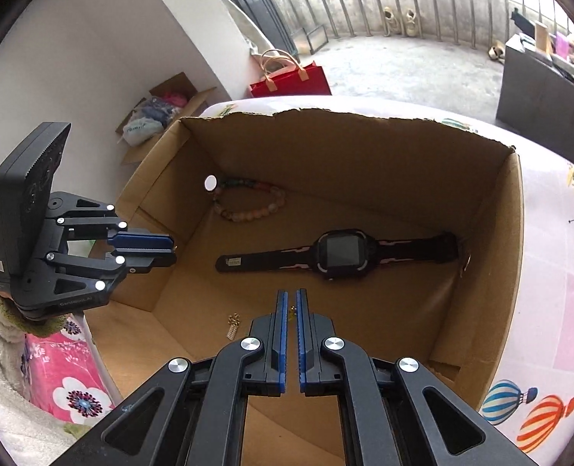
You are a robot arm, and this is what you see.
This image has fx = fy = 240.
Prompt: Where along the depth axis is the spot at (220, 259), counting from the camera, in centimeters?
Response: I'd say 27.8 centimeters.

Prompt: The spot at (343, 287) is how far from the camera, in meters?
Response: 0.217 meters or so.

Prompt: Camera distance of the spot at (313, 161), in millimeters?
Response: The depth is 217 millimeters.

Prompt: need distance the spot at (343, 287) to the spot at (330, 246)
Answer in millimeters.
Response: Approximately 41 millimeters.

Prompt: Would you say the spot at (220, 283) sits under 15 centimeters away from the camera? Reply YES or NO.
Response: NO

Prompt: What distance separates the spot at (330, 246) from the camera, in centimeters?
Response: 22.2 centimeters from the camera.

